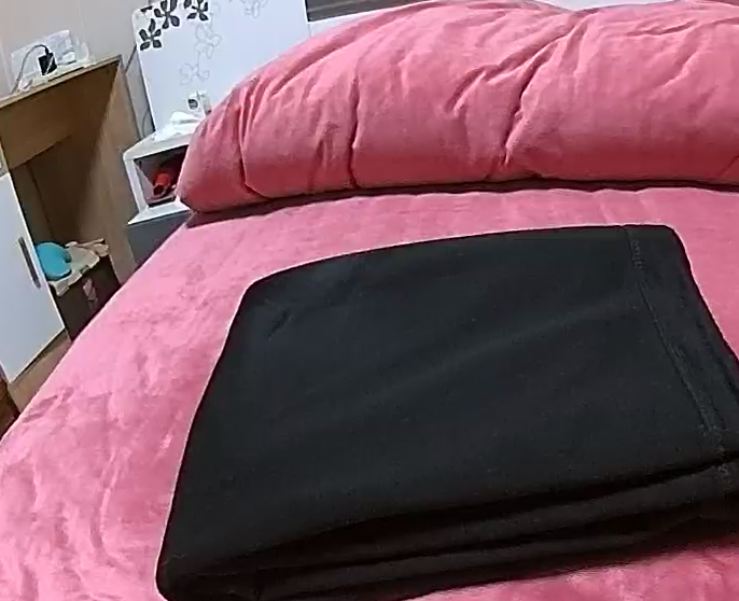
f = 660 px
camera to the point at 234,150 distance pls 785mm
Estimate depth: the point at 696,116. 628mm
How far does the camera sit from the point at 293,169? 783mm
